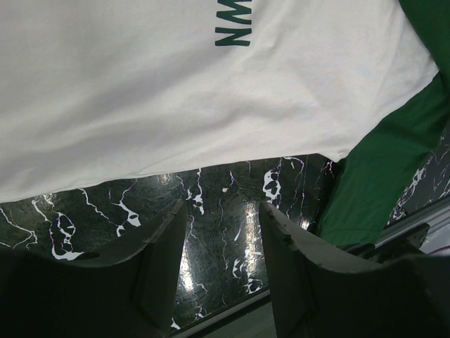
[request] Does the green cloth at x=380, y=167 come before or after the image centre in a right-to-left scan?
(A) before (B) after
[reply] A
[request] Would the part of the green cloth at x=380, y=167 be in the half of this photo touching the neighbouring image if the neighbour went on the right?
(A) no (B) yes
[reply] B
